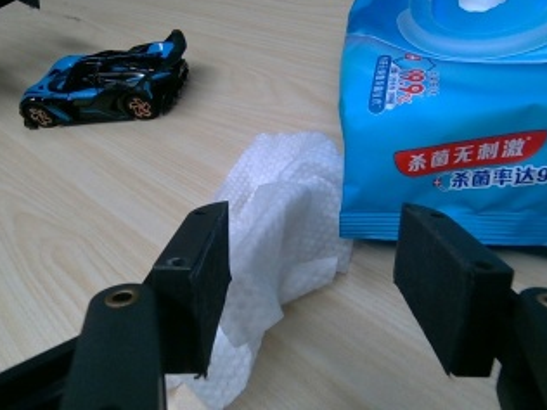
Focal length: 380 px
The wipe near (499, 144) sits 0.136 m from the camera.
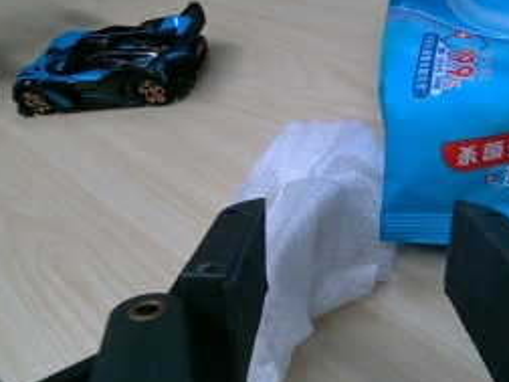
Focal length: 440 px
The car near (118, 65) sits 0.273 m from the camera.
